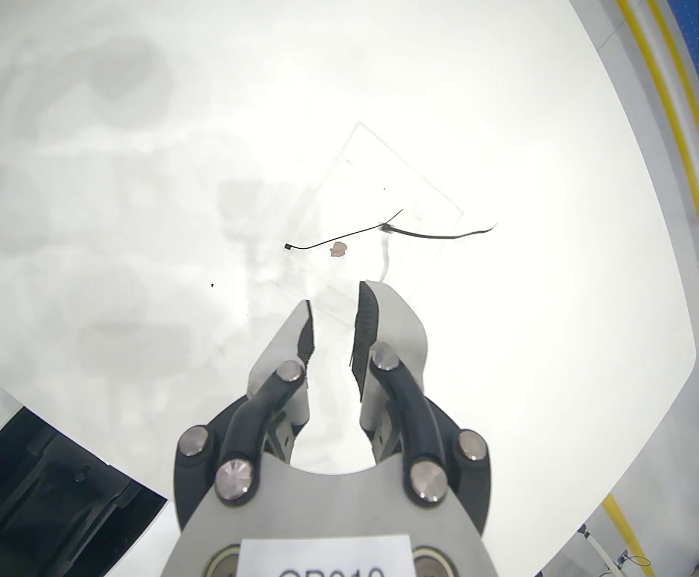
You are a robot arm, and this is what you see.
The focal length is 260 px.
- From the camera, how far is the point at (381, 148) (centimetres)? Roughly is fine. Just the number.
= 21
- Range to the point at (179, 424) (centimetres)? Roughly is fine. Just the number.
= 20
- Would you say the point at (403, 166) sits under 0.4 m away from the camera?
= Yes
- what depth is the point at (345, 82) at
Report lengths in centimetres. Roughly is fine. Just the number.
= 19
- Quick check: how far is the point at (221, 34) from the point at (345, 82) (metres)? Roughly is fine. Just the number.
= 0.09
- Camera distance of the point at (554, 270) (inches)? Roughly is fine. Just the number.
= 11
